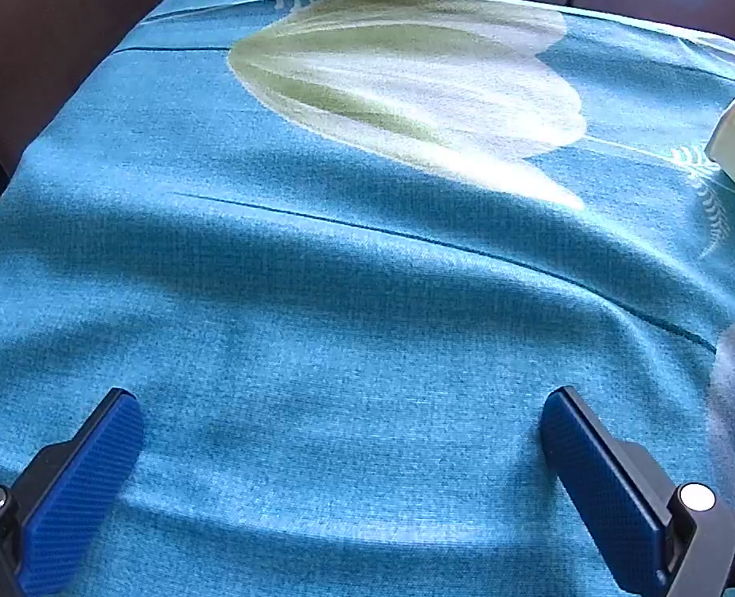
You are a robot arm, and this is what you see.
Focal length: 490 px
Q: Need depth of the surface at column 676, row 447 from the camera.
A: ~11.0 cm
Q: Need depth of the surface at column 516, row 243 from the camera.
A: ~14.1 cm
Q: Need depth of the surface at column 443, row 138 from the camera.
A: ~16.4 cm
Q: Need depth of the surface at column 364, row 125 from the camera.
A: ~16.6 cm
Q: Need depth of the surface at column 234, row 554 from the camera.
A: ~9.5 cm
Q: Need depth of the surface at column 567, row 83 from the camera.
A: ~19.2 cm
